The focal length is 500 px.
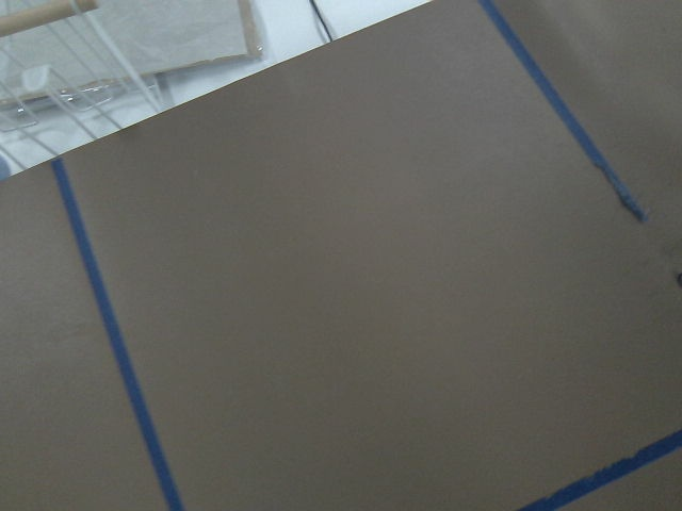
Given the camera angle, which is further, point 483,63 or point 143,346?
point 483,63

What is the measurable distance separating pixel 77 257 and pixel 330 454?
0.829ft

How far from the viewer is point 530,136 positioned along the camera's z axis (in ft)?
1.322

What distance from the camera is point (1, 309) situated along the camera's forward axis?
39.0 centimetres

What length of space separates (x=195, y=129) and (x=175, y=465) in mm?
268

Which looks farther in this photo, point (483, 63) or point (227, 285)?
point (483, 63)

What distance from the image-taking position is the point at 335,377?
36.2 centimetres

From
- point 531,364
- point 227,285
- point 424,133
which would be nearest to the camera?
point 531,364

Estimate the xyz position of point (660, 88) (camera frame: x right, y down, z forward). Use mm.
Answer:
(264, -141, 408)

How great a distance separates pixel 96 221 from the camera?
15.96 inches

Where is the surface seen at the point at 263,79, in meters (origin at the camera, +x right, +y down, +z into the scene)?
(-0.068, -0.156, 0.432)

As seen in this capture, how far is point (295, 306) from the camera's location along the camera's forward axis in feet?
1.239

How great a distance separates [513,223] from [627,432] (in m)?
0.167

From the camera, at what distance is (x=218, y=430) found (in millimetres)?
357

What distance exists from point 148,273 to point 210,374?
9.6cm

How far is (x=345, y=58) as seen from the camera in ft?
1.422

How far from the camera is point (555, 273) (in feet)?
1.221

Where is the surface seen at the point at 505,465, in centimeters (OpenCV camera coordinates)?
(11.2, 14.2, 33.9)

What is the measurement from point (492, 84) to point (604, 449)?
294 millimetres

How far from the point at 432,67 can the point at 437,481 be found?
32.9 centimetres

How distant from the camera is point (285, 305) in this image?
37.8cm

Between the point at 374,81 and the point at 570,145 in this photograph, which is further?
the point at 374,81

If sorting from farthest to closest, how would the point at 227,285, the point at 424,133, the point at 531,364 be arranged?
the point at 424,133 → the point at 227,285 → the point at 531,364
